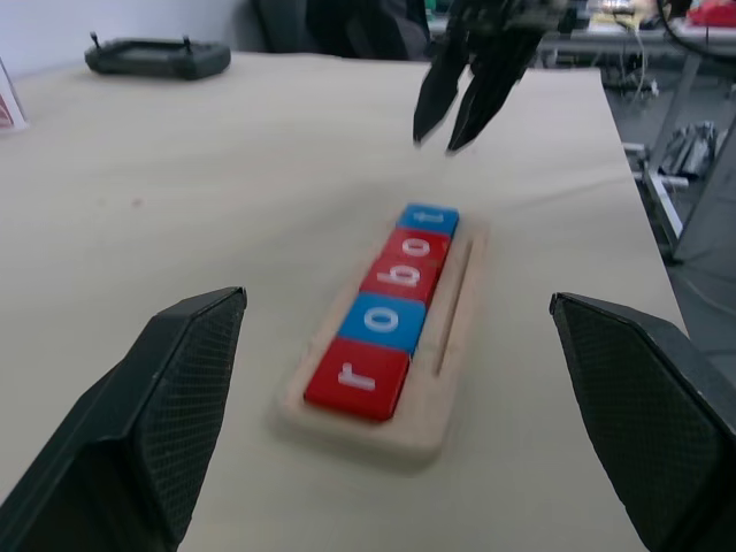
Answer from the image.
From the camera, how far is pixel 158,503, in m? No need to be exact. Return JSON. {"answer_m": 0.06}
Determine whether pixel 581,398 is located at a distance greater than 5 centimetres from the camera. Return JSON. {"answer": true}
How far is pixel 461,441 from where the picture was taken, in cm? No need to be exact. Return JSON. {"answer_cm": 15}
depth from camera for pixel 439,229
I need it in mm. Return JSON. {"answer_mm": 240}
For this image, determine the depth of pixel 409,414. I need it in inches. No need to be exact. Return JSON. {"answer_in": 6}
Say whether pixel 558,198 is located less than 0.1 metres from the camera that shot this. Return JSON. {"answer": false}
